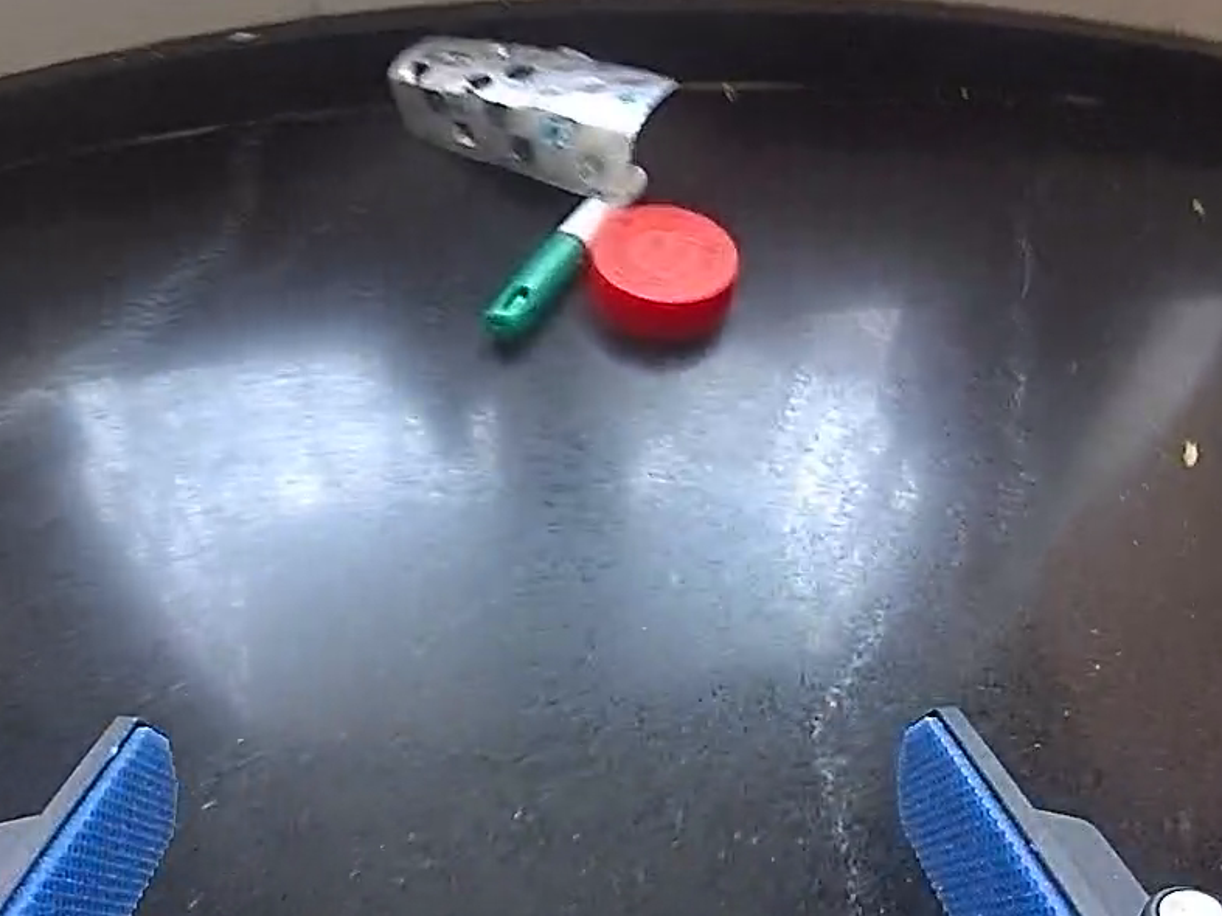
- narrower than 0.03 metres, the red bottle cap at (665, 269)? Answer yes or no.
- No
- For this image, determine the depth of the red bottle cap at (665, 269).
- 30.6 centimetres
